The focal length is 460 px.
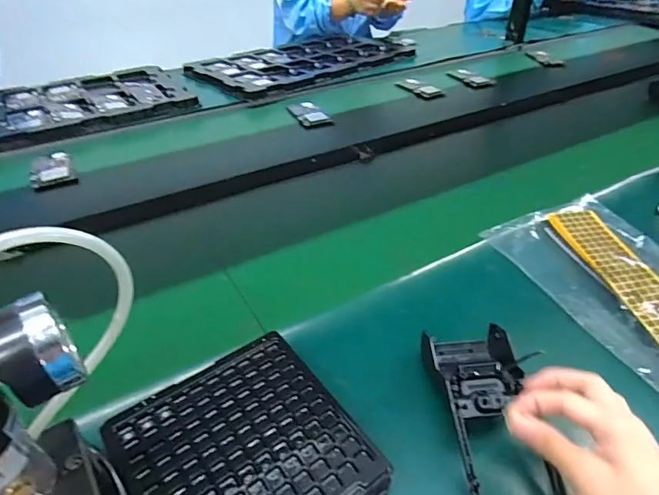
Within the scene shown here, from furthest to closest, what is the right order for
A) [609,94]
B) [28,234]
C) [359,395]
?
[609,94], [359,395], [28,234]

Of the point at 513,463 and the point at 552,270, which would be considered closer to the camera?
the point at 513,463

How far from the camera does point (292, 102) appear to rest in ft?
3.291

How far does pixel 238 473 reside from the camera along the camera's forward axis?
0.330 meters

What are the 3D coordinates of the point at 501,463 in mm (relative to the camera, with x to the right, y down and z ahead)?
(141, 176, 375)

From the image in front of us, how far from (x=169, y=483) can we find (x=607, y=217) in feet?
1.992

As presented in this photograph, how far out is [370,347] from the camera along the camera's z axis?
0.453 m

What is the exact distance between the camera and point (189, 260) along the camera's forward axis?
74.6cm

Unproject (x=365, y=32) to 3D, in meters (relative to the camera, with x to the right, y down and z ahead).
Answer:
(0.125, -0.751, 1.601)

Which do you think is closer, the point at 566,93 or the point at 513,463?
the point at 513,463

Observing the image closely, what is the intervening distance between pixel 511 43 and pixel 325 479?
1.377 m

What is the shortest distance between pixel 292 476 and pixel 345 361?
0.436 feet

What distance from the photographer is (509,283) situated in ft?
1.746

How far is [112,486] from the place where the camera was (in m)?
0.312

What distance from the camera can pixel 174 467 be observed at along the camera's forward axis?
1.090ft

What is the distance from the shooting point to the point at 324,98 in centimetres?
103.1

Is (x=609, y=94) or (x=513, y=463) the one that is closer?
(x=513, y=463)

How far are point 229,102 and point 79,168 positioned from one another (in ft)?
1.168

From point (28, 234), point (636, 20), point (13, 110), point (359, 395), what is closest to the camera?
point (28, 234)

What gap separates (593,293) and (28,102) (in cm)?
112.3

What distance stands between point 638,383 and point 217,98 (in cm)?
91.2

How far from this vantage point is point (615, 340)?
465 mm

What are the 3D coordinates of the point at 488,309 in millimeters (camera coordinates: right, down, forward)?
(174, 68, 500)
